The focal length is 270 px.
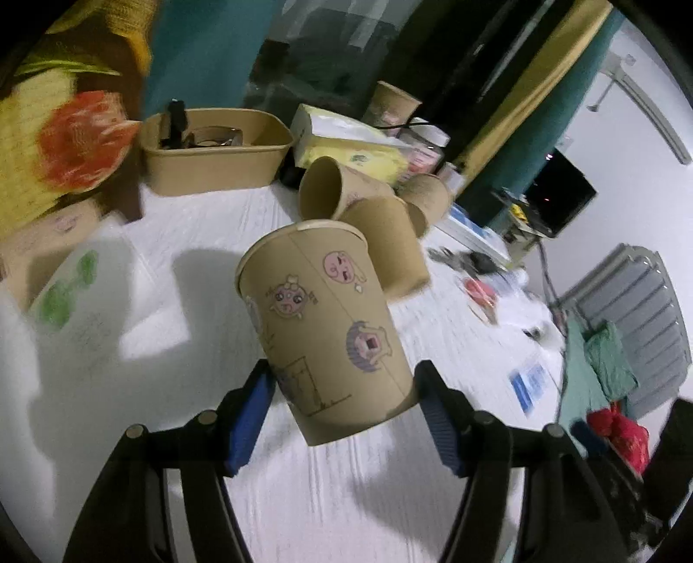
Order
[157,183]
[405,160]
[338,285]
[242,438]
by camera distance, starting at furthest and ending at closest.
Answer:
1. [405,160]
2. [157,183]
3. [338,285]
4. [242,438]

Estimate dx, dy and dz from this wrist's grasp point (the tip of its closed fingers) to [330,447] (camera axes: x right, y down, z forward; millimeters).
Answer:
(-8, 66, 25)

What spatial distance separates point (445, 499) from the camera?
15.7 centimetres

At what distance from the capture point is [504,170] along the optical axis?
705 millimetres

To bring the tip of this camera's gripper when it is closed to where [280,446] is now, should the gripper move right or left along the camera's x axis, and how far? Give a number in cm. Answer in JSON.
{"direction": "left", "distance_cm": 3.9}

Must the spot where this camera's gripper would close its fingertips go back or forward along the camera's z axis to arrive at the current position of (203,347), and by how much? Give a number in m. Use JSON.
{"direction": "forward", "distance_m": 0.028}

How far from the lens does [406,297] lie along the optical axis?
0.263m

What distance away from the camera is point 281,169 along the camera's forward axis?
0.912ft

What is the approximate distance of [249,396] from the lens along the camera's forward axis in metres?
0.087

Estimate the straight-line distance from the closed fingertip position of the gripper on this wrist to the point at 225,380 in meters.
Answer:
0.082

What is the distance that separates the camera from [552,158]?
1.082 m

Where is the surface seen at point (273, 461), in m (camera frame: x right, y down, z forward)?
(-0.043, 0.102, 0.136)

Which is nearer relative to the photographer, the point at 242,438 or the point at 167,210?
the point at 242,438

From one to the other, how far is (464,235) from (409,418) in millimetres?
301

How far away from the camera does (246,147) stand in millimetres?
213

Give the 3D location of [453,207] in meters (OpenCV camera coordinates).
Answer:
(0.181, -0.145, 0.398)

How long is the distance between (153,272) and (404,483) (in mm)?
249

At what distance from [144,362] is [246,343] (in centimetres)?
7.5

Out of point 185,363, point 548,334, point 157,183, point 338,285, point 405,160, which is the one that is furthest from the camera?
point 548,334

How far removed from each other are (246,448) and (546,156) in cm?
102.7

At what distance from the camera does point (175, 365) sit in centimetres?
14.3

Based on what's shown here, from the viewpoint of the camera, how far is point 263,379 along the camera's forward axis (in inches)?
4.00

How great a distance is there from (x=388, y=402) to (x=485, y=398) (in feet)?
0.666

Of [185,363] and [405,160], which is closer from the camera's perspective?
[185,363]

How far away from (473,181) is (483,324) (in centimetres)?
72.2

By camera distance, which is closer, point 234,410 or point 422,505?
point 234,410

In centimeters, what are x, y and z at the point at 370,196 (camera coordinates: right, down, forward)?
(2.5, -8.9, 23.1)
